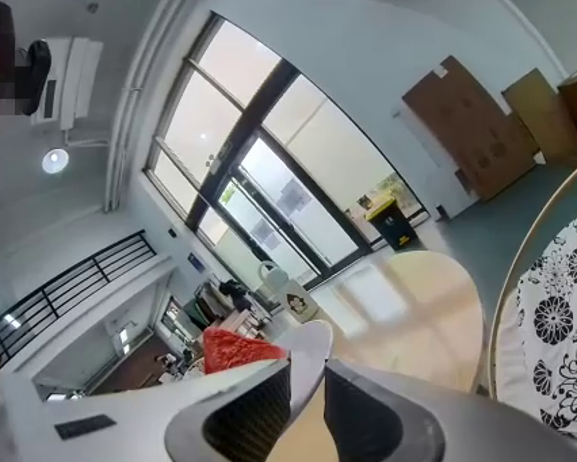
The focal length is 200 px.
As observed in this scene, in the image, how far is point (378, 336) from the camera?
10.27 inches

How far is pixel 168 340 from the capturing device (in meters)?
5.57

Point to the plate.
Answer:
(305, 355)

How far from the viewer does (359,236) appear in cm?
271.9

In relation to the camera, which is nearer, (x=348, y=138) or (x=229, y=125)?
(x=348, y=138)

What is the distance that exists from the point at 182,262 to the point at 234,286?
154.2cm

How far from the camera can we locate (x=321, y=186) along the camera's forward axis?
2.76m

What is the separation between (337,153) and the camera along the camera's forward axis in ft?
8.22

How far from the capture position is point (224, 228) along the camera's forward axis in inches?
151.11

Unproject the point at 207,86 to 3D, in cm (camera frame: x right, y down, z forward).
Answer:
(-129.2, -232.2, 291.1)

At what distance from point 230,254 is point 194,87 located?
3.06 meters

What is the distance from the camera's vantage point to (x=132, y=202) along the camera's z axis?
169.52 inches

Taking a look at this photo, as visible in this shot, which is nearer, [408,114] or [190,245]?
[408,114]

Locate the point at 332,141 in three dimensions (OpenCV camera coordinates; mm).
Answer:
(533, -1132, 2480)

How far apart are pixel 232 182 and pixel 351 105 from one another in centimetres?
214.5

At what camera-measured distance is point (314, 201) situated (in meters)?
2.87

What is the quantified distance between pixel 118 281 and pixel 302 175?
3966mm

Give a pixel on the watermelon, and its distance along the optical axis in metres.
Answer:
(239, 350), 0.139 metres

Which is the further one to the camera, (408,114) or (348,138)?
(348,138)
